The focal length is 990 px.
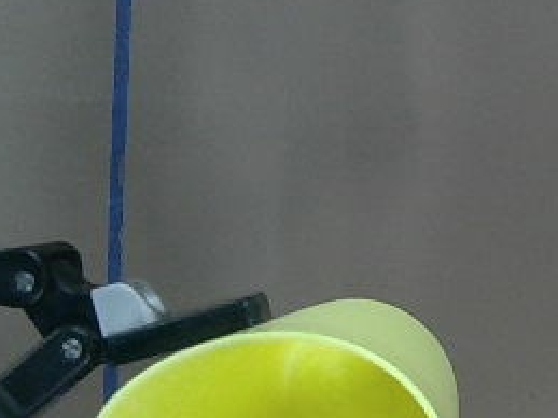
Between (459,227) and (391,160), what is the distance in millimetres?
48

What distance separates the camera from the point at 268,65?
51.6cm

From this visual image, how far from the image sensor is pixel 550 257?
0.44 metres

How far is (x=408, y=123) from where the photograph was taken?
47.6cm

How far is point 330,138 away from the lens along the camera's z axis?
498 millimetres

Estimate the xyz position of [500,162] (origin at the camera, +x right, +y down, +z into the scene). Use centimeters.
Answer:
(10.2, -2.2, 45.2)

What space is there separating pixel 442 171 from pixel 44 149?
0.812 ft

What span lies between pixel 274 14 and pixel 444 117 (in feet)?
0.35

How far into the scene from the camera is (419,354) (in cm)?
24.4

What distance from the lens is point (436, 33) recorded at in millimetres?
467

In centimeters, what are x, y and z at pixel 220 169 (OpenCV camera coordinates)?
(-3.0, -2.1, 53.3)

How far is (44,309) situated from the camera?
24.6 centimetres

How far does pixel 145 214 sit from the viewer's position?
560mm

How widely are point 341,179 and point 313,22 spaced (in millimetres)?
80

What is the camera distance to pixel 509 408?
0.45 metres

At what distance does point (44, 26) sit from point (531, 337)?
0.33 metres

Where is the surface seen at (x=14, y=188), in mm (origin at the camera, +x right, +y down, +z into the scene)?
(-153, -12, 609)
